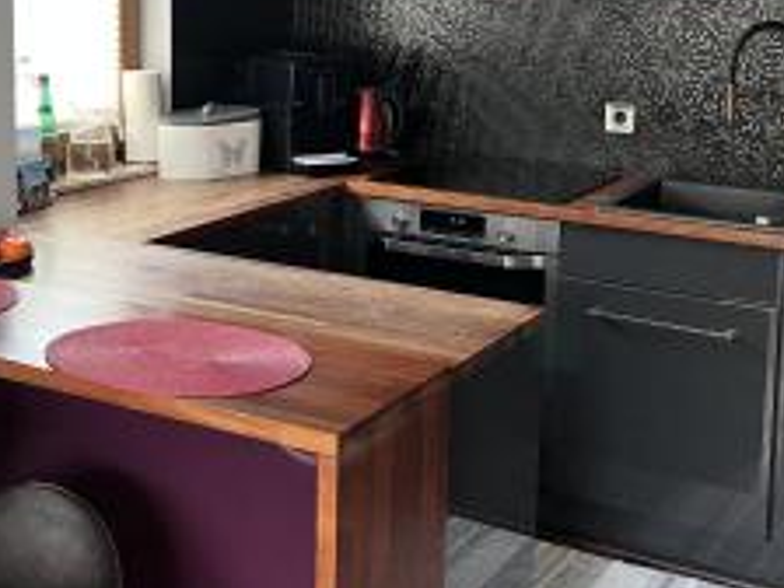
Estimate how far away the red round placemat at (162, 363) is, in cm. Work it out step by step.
Edges: (45, 352), (311, 362)
Actual size ≈ 38.1 cm
Apparent size = √((311 - 45)² + (362 - 352)²) = 266 px
Focal length ≈ 1320 px
Depth = focal length · actual size / apparent size = 1320 · 38.1 / 266 = 189.1 cm
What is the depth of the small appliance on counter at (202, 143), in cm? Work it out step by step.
Edges: (156, 143), (261, 143)
Actual size ≈ 27.9 cm
Apparent size = 261 - 156 = 105 px
Depth = focal length · actual size / apparent size = 1320 · 27.9 / 105 = 350.7 cm
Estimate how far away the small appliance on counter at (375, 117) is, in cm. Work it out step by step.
Edges: (373, 85), (373, 158)
Actual size ≈ 21.3 cm
Apparent size = 158 - 85 = 73 px
Depth = focal length · actual size / apparent size = 1320 · 21.3 / 73 = 385.2 cm
